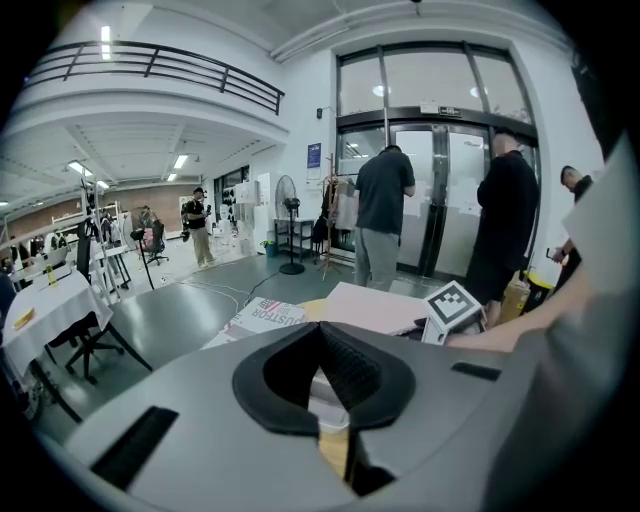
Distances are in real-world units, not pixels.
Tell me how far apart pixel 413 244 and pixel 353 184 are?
1.37 m

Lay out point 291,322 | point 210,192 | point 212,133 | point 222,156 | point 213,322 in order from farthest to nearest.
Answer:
point 210,192
point 222,156
point 212,133
point 213,322
point 291,322

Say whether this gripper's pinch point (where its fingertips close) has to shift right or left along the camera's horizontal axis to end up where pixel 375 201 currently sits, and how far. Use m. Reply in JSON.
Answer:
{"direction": "right", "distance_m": 0.400}

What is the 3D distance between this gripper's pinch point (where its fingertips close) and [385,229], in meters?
0.99

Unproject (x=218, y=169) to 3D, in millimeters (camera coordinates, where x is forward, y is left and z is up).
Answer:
(4113, 3274, 2695)

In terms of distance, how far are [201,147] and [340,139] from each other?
10.679 feet

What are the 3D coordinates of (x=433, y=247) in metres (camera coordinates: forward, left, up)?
(2.026, -1.828, 0.048)

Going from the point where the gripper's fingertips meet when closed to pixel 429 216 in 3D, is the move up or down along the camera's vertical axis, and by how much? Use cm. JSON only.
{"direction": "up", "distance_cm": 57.6}

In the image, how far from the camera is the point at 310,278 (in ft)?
6.92

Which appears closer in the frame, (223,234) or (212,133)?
(212,133)

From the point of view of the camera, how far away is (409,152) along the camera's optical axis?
188.3 cm

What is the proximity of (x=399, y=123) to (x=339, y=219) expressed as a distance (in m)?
1.92

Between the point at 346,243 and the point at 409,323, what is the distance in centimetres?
268.0

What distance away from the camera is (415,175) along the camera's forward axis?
6.349ft

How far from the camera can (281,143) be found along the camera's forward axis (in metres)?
2.70

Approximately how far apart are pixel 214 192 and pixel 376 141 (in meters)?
5.43

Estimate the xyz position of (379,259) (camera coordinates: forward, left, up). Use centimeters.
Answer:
(103.0, -44.5, -6.4)

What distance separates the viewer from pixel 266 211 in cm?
278.4

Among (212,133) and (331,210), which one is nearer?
(331,210)

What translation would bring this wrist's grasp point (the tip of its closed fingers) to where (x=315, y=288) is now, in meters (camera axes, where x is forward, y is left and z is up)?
(1.753, 0.031, -0.427)

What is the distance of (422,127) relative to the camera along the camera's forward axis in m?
1.65

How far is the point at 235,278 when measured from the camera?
82.02 inches

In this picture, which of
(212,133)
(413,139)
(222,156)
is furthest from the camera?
(222,156)

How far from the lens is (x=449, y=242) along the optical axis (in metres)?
1.87

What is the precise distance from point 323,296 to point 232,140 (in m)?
3.83

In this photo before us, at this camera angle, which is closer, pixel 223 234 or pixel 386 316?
pixel 386 316

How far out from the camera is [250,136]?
2253 mm
